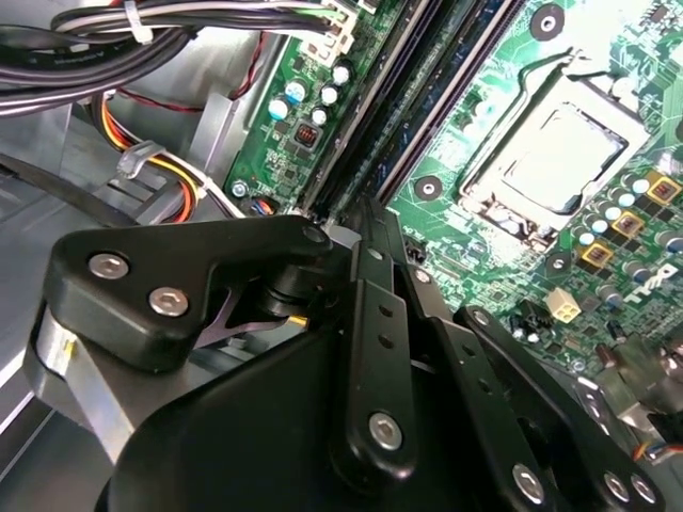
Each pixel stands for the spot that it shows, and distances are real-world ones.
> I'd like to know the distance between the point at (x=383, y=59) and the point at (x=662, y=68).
4.1 inches
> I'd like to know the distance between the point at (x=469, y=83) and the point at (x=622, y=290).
5.2 inches
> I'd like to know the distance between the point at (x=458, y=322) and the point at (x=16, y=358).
4.3 inches
